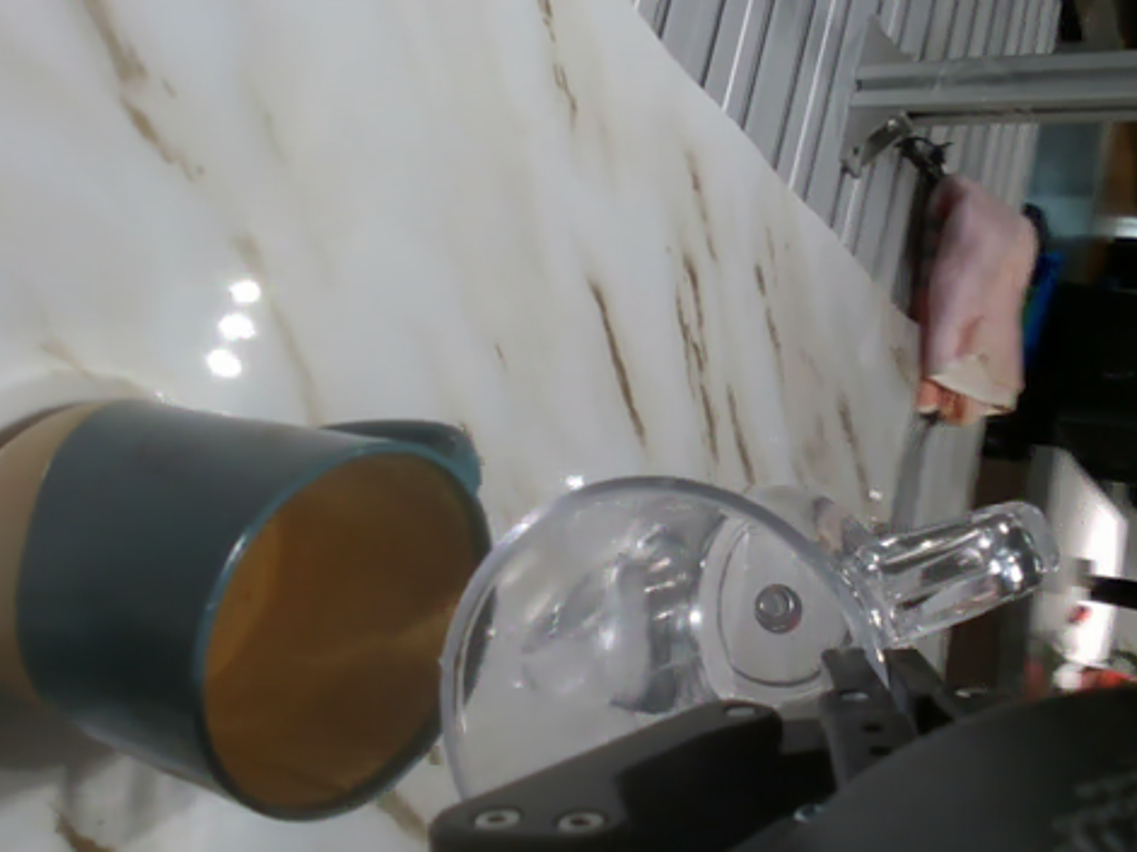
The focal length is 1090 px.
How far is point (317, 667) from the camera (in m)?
0.286
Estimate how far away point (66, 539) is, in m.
0.229
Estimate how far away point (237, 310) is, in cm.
32.2
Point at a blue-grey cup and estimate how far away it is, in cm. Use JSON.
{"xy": [211, 563], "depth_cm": 20.8}
